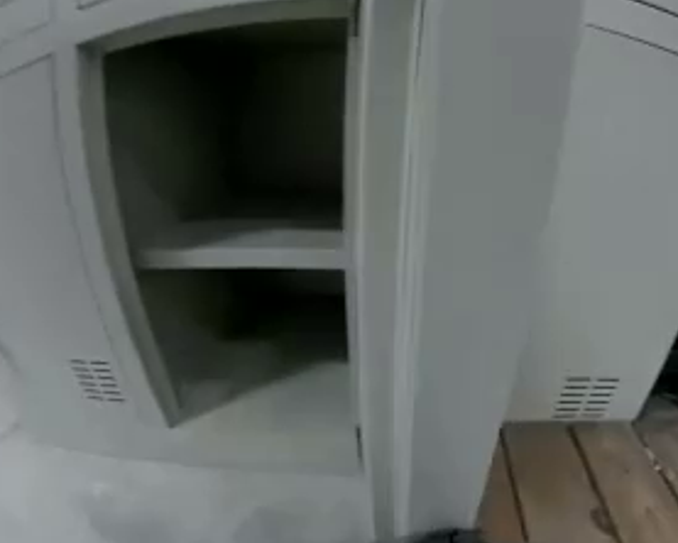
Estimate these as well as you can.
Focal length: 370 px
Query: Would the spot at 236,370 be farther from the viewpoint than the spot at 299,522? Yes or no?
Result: Yes
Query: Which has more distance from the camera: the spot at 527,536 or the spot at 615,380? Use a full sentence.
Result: Between the spot at 615,380 and the spot at 527,536, the more distant from the lens is the spot at 615,380.
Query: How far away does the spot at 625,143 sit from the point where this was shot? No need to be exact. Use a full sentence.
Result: In this image, the depth of the spot at 625,143 is roughly 23 centimetres.
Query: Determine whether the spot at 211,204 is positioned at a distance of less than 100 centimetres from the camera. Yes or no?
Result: Yes
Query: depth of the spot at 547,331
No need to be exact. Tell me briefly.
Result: The depth of the spot at 547,331 is 31 centimetres.
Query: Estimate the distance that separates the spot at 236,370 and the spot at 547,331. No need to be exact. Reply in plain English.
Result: Straight-line distance, the spot at 236,370 to the spot at 547,331: 43 centimetres.
